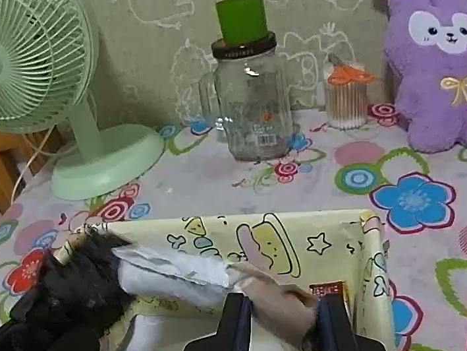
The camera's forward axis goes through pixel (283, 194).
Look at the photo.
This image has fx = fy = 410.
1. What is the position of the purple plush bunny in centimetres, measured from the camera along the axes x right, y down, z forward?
(18.2, -14.8, 40.3)
